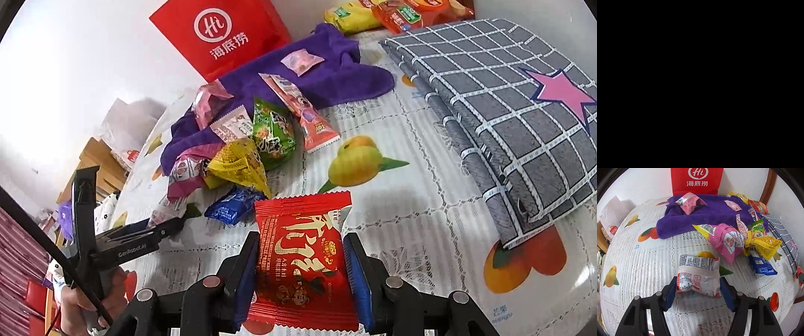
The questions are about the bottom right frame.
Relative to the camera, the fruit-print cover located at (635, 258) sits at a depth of 14 cm.
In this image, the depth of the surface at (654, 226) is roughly 19 cm.
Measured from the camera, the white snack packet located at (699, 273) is 11 cm away.
